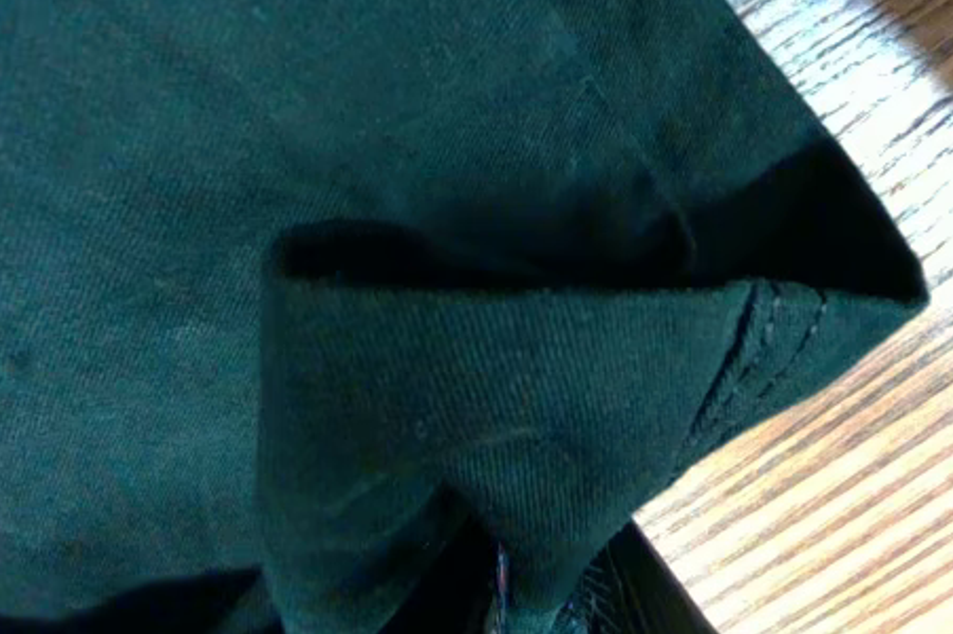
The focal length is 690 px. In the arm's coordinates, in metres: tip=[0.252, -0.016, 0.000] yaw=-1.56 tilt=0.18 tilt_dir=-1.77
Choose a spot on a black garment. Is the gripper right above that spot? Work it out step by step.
Black garment: pixel (451, 96)
Going straight down, the gripper lands at: (532, 455)
Gap right in the image ≈ -0.009 m
Gap up in the image ≈ 0.056 m
Image right, in the arm's axes = (cos(yaw), sin(yaw)) = (cos(-1.56), sin(-1.56)) = (0.011, -1.000)
Image up, in the arm's axes = (-sin(yaw), cos(yaw)) = (1.000, 0.011)
Move = gap right × image right + gap up × image up = -0.009 × (0.011, -1.000) + 0.056 × (1.000, 0.011) = (0.056, 0.010) m
Goal = tip + move = (0.252, -0.016) + (0.056, 0.010) = (0.308, -0.006) m
Length of the move = √(0.056² + 0.010²) = 0.057 m
Lined up (within 0.02 m)? 0.057 ≥ 0.02, so no
